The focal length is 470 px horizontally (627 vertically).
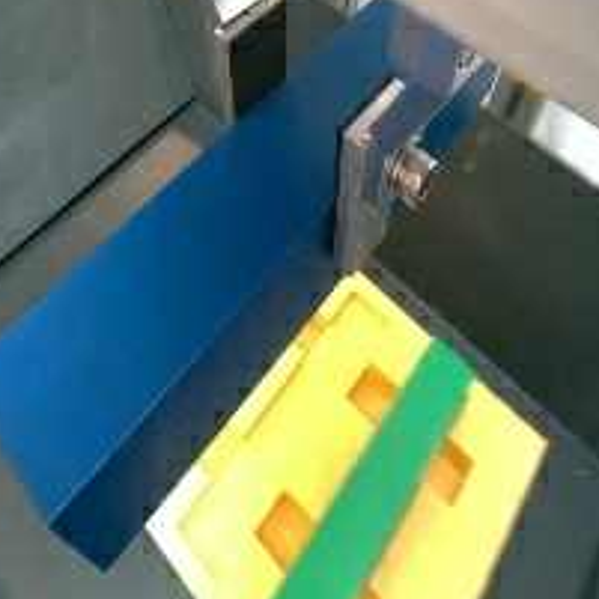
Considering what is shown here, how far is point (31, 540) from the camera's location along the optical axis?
13.75 inches

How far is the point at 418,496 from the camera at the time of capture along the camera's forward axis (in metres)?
0.33

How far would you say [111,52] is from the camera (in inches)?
19.88

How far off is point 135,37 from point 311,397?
1.240ft

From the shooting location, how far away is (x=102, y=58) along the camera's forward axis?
19.69 inches

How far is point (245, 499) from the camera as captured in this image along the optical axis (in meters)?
0.33

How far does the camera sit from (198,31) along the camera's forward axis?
19.77 inches

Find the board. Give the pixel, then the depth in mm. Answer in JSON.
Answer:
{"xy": [227, 484], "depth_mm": 334}

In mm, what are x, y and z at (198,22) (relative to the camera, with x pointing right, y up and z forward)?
(-110, 225, 494)

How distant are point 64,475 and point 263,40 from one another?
0.11 meters

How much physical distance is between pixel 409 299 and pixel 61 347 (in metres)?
0.39

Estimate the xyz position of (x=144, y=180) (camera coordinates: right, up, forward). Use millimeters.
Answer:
(-173, 100, 509)

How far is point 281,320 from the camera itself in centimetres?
13.5

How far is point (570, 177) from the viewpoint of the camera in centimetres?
31.5

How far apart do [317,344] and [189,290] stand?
0.28 m

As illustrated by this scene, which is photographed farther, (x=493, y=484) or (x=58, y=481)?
(x=493, y=484)

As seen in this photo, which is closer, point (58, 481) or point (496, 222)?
point (58, 481)

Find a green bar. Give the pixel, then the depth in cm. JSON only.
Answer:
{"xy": [368, 508], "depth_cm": 29.9}
